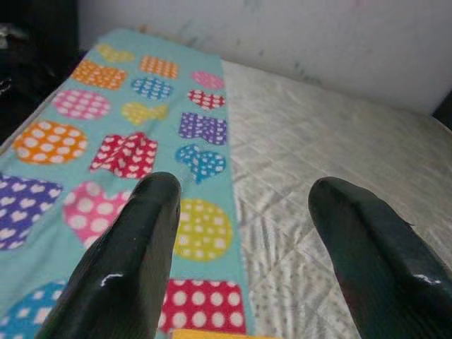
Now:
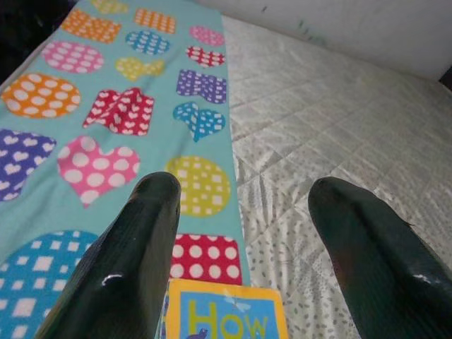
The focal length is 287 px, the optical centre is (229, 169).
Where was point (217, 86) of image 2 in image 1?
[218, 128]
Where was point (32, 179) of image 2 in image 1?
[38, 226]
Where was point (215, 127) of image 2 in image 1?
[216, 168]
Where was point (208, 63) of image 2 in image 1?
[209, 106]
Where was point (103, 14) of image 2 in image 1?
[110, 63]
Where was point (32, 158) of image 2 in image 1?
[38, 205]
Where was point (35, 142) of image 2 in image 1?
[42, 188]
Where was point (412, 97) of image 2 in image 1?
[407, 132]
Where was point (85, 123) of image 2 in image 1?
[90, 168]
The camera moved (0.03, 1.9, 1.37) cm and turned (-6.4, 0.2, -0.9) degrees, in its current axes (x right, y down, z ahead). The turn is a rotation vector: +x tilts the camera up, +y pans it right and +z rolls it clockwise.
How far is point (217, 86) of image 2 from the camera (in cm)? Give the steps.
Same point in image 1: (218, 128)
Lens distortion: small
With the camera's turn undone = (218, 128) rotated by (6.4, -0.2, 0.9) degrees = (218, 94)
Shift in y = 94 − 86 = 8 px, too small to triangulate
Estimated depth ≈ 80.6 cm
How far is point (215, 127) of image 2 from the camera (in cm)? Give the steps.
Same point in image 1: (216, 168)
Lens distortion: small
With the camera's turn undone = (216, 168) rotated by (6.4, -0.2, 0.9) degrees = (215, 136)
Shift in y = 136 − 127 = 9 px, too small to triangulate
Estimated depth ≈ 66.6 cm
